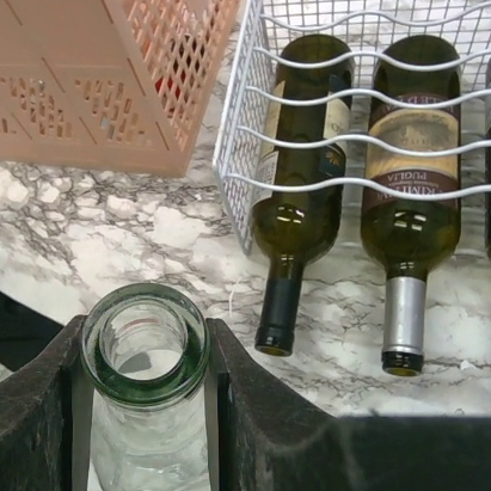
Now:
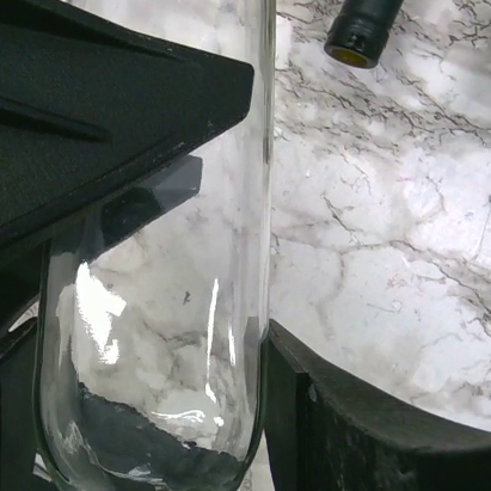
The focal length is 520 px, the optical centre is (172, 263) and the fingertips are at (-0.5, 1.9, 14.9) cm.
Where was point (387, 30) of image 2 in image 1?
[292, 331]
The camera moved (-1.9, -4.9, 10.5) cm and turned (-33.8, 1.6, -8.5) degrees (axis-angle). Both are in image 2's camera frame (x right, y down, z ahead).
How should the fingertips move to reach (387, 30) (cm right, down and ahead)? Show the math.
In image 1: (292, 331)
Lens distortion: small
Corrected for the turn = (292, 331) rotated by (33.8, -1.6, 8.5) degrees = (299, 26)
Shift in x = 299 - 387 = -88 px
Pixels from centre = 299 - 172 = 127 px
Depth = (focal length · move right - pixels from centre · move ahead) / shift = (520 · (-1.9) - 127 · 10.5) / (-88) = (-988 - 1333.5) / (-88) = -2321.5 / (-88) = 26.4 cm
Right of the camera ≈ 11.0 cm
Down from the camera ≈ -12.0 cm
From the fingertips = (right, down, depth) - fingertips = (11.0, -12.0, 26.4) - (-0.5, 1.9, 14.9) = (11.5, -13.9, 11.5) cm
If I closed now, would that point be between the fingertips? no
